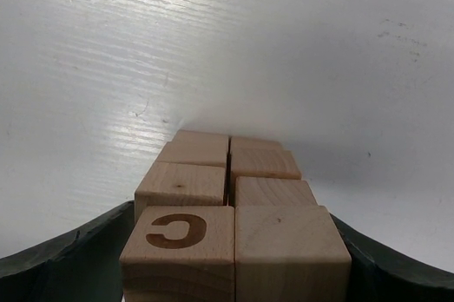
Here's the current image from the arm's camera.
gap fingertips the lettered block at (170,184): 3.7 cm
